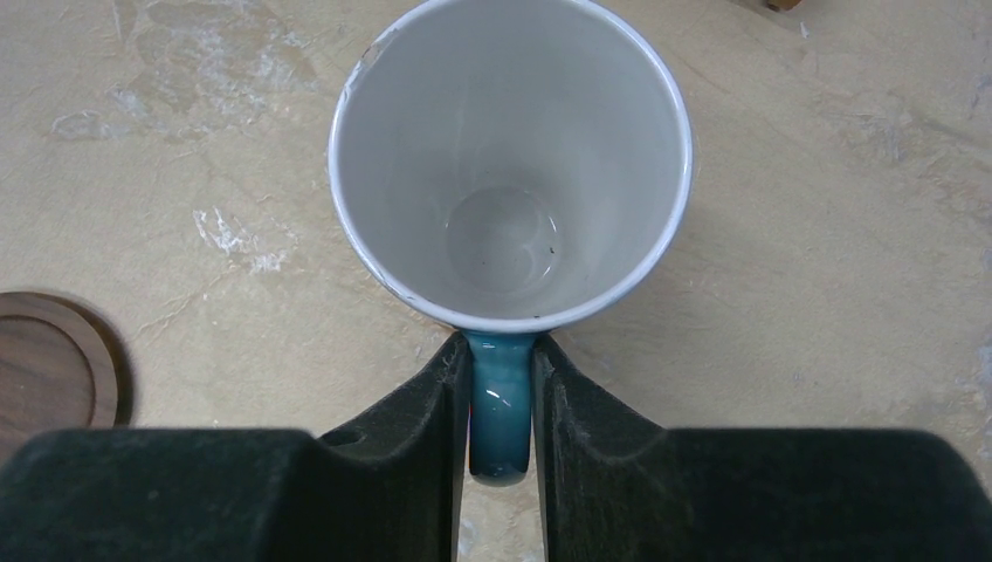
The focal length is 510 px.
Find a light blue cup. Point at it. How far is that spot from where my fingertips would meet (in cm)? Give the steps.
Where the fingertips would meet: at (500, 341), depth ≈ 15.0 cm
Light blue cup: at (511, 149), depth ≈ 18.1 cm
Forward = object depth - fingertip depth = 18.1 - 15.0 = 3.1 cm
Right of the fingertips ≈ 0.4 cm
Down from the fingertips ≈ -6.5 cm
Total distance = √(forward² + right² + down²) = √(3.1² + 0.4² + (-6.5)²) = 7.2 cm
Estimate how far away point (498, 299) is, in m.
0.196
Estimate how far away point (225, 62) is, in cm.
22.6
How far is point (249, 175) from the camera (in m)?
0.221
